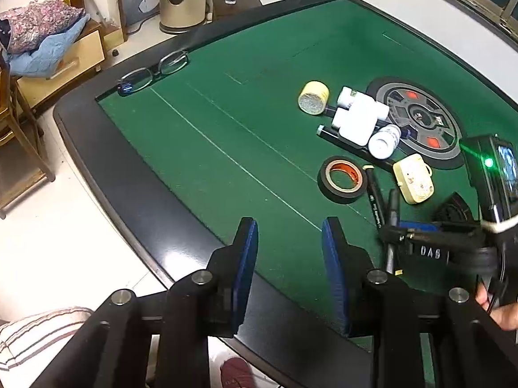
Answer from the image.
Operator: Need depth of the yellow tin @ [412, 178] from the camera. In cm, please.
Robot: 32.6
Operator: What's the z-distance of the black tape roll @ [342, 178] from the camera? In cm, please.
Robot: 34.2
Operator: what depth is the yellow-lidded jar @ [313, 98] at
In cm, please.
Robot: 38.0
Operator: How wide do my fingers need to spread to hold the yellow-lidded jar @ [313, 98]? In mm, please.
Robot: 42
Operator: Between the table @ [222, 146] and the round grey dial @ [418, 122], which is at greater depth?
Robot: round grey dial
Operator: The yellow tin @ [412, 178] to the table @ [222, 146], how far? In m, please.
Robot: 0.244
